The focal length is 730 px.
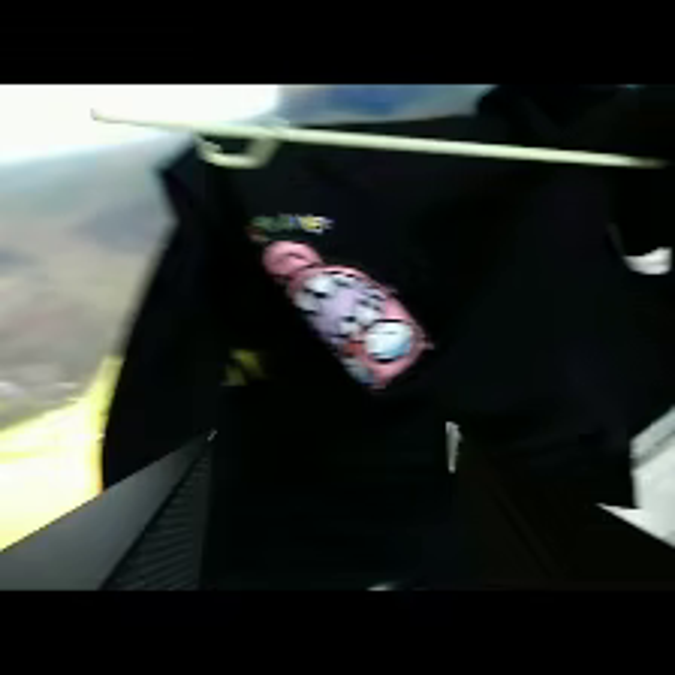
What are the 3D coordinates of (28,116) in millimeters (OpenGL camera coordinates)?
(-165, 134, -416)

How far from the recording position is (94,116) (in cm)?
42.7

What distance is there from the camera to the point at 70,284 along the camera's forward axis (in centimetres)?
41.9

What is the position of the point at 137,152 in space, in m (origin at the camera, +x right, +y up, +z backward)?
(-0.109, 0.120, -0.442)

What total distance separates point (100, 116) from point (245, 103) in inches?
3.73

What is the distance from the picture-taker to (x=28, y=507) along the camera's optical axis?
401 millimetres

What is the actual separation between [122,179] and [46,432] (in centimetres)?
15.6

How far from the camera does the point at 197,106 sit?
1.503ft

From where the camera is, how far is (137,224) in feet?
1.437

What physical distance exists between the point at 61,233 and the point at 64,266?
0.020 m

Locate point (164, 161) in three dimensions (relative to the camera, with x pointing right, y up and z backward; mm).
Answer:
(-93, 116, -446)

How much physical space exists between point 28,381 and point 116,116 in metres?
0.165

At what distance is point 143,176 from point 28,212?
0.071 meters

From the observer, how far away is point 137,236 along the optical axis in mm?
437

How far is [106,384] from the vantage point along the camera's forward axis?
1.386ft

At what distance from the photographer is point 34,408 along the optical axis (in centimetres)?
40.7

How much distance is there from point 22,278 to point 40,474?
0.364 ft

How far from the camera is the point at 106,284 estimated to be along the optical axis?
0.428 meters
